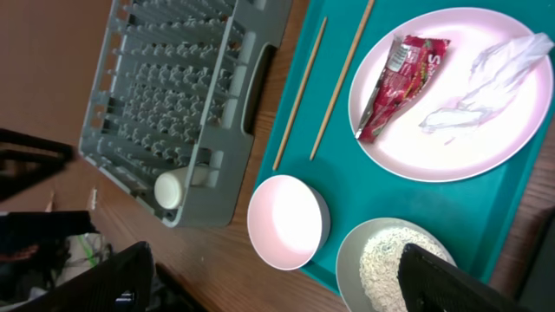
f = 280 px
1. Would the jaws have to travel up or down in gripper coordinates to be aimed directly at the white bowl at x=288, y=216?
down
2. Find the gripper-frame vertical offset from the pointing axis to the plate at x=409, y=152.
2.2 in down
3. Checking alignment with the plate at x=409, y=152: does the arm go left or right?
right
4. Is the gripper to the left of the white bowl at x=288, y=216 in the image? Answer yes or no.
yes
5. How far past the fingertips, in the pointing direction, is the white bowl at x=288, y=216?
9.7 in
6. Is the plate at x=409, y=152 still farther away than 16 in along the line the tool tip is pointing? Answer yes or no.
no
